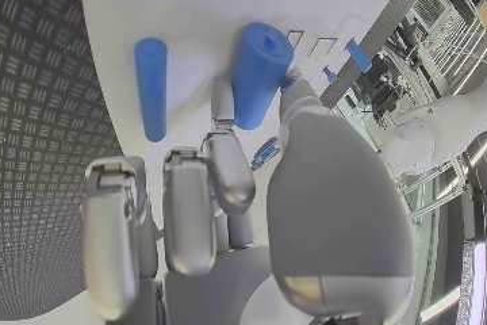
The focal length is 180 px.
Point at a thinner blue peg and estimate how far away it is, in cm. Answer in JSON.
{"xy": [149, 87], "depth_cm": 7.1}
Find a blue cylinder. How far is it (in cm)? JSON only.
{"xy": [259, 75], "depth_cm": 10.7}
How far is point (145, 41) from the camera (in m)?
0.066
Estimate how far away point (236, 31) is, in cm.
10.3
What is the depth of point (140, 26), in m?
0.063
